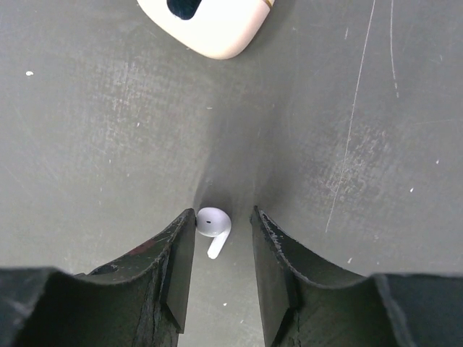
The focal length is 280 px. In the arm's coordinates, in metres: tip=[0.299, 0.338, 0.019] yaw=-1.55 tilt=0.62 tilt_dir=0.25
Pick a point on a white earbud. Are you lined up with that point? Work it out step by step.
White earbud: at (213, 220)
Where the gripper would land if lowered vertically: (224, 214)
Offset right in the picture ≈ -0.005 m
Offset up in the picture ≈ -0.004 m
Picture right, in the arm's axes = (cos(yaw), sin(yaw)) = (cos(-1.55), sin(-1.55)) = (0.021, -1.000)
Picture up, in the arm's axes = (-sin(yaw), cos(yaw)) = (1.000, 0.021)
Move = offset right * picture right + offset up * picture up = -0.005 * (0.021, -1.000) + (-0.004) * (1.000, 0.021) = (-0.004, 0.005) m
Target = tip + move = (0.299, 0.338) + (-0.004, 0.005) = (0.295, 0.343) m
Length of the move = sqrt((-0.004)^2 + 0.005^2) = 0.006 m
Lined up (within 0.02 m)? 0.006 < 0.02, so yes
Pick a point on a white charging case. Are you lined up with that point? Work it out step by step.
White charging case: at (222, 27)
Where the gripper would land if lowered vertically: (224, 214)
Offset right in the picture ≈ 0.003 m
Offset up in the picture ≈ 0.085 m
Picture right, in the arm's axes = (cos(yaw), sin(yaw)) = (cos(-1.55), sin(-1.55)) = (0.021, -1.000)
Picture up, in the arm's axes = (-sin(yaw), cos(yaw)) = (1.000, 0.021)
Move = offset right * picture right + offset up * picture up = 0.003 * (0.021, -1.000) + 0.085 * (1.000, 0.021) = (0.085, -0.001) m
Target = tip + move = (0.299, 0.338) + (0.085, -0.001) = (0.384, 0.337) m
Length of the move = sqrt(0.085^2 + (-0.001)^2) = 0.085 m
Lined up (within 0.02 m)? 0.085 >= 0.02, so no
